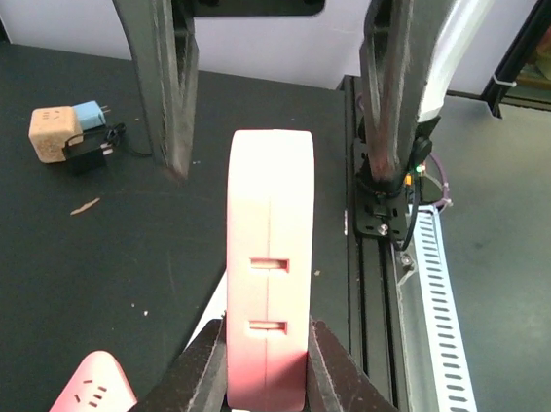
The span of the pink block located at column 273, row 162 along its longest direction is 6 centimeters.
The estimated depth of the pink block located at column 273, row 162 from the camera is 8 centimeters.
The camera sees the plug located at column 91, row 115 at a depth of 58 centimeters.
